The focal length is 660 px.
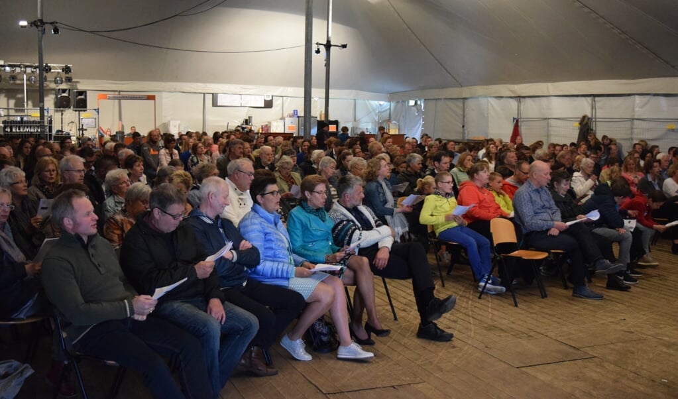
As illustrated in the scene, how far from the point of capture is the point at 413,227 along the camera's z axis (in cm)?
668

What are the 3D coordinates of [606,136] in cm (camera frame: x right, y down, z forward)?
(586, -138, 1448)

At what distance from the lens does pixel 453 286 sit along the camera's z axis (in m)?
6.16

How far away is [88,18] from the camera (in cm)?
1727

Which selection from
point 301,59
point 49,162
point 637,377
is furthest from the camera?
point 301,59

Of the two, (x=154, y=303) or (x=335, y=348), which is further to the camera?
(x=335, y=348)

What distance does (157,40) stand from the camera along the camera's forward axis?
18.8m

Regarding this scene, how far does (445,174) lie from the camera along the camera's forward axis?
600cm

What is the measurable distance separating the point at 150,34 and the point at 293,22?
13.6ft

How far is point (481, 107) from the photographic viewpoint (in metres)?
19.5

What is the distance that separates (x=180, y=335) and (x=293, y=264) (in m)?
1.11

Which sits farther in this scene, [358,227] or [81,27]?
[81,27]

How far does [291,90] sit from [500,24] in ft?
28.5

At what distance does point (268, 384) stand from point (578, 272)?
338 centimetres

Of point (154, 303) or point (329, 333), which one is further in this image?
point (329, 333)

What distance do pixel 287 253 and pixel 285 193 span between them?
2.59 meters

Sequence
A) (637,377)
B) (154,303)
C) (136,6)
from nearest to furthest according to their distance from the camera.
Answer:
(154,303), (637,377), (136,6)

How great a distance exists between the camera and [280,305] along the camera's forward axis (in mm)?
3877

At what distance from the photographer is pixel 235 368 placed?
3.84m

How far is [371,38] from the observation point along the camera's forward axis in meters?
20.3

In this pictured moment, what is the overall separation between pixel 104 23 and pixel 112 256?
1600 centimetres

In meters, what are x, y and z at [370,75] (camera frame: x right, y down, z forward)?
(1.08, -4.20, 22.48)

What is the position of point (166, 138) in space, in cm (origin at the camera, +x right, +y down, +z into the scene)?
(-264, -93, 1014)
